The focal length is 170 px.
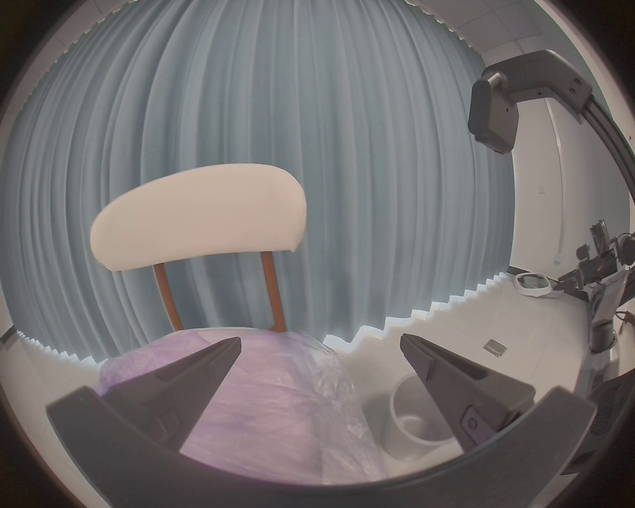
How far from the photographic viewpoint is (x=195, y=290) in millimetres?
618

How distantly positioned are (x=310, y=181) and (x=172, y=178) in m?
0.482

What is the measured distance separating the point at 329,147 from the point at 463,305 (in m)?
1.384

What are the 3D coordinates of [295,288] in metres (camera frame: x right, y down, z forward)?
(-0.098, 0.147, 0.732)

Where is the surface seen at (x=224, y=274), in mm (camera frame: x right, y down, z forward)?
(-367, 78, 622)

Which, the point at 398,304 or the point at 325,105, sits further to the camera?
the point at 398,304

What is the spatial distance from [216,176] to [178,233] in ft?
0.495

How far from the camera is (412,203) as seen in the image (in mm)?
812

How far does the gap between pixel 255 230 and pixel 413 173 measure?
843mm

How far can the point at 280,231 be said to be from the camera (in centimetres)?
30.9

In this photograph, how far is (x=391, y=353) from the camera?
759 millimetres

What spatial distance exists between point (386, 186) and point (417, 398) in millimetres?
850

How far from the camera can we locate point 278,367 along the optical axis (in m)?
0.236

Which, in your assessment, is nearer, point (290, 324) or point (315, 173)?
point (315, 173)

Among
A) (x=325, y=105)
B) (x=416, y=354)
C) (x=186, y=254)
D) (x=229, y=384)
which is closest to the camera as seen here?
(x=416, y=354)

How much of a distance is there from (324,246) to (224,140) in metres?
0.619

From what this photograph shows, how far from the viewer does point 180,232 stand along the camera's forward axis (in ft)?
1.032

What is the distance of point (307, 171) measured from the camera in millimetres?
638

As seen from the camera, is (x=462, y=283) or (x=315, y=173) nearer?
(x=315, y=173)

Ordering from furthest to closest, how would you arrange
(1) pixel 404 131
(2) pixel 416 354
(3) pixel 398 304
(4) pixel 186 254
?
(3) pixel 398 304 → (1) pixel 404 131 → (4) pixel 186 254 → (2) pixel 416 354

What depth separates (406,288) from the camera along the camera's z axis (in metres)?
0.925

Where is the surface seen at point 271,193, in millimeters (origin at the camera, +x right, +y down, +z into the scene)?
(-85, -112, 297)

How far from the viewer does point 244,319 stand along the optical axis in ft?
2.296
